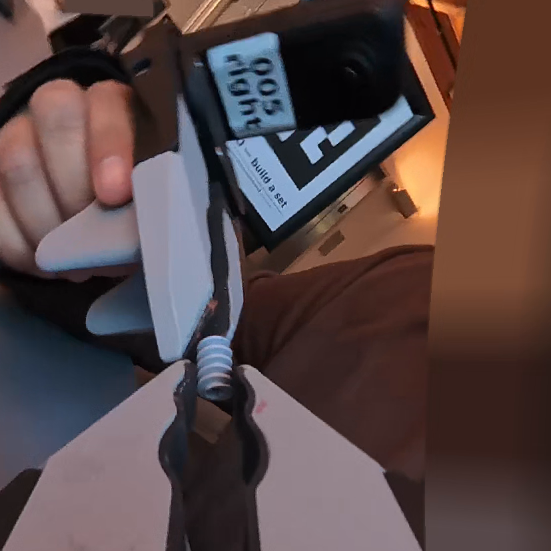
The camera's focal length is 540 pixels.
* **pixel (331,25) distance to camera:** 24 cm
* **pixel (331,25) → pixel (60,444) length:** 22 cm
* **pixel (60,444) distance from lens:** 25 cm
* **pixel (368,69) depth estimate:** 25 cm
